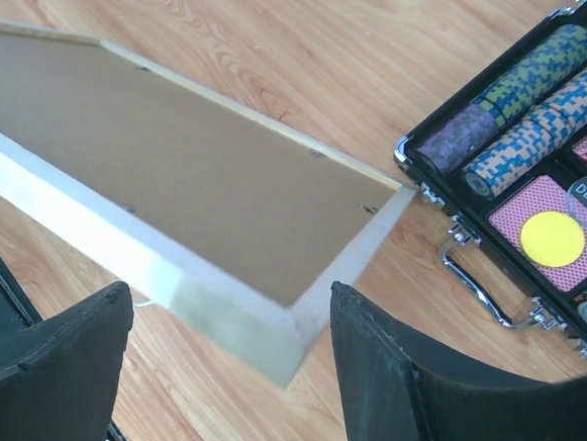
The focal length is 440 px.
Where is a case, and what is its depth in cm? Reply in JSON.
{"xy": [525, 152], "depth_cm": 37.8}
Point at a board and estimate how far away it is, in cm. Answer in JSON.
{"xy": [230, 214], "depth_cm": 22.5}
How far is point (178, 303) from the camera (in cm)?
16.0
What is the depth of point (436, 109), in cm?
41.2
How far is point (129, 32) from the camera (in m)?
0.56
